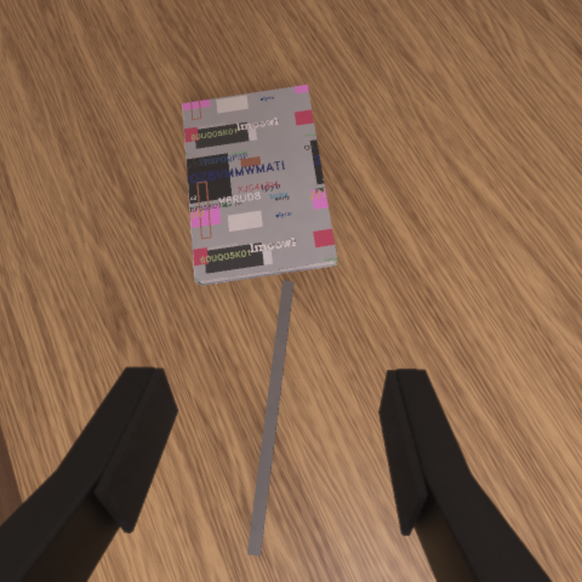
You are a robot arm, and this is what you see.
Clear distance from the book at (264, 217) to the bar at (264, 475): 9 mm
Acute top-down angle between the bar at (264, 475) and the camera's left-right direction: 83°
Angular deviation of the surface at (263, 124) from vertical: 90°
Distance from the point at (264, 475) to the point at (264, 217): 263 mm
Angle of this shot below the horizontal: 76°
